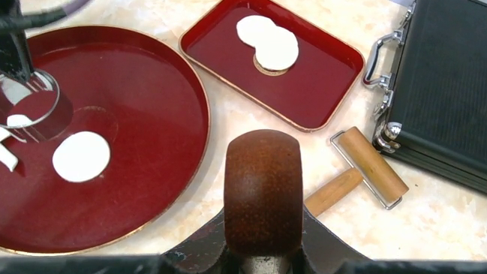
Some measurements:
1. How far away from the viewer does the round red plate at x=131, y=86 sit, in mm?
432 mm
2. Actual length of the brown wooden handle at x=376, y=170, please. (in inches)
4.0 in
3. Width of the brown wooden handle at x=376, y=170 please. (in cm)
3.1 cm
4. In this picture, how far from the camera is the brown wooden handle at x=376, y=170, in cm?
40.2 cm
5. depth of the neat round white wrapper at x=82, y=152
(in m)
0.383 m
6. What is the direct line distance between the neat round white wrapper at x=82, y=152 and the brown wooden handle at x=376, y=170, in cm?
35.5 cm
